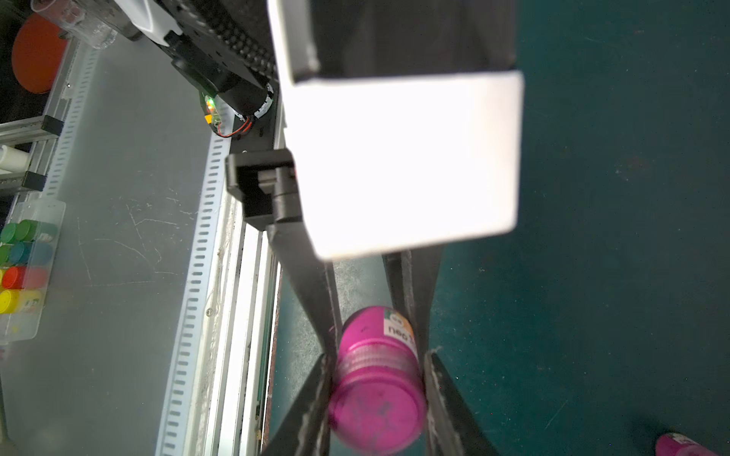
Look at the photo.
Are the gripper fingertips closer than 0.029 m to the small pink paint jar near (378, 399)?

yes

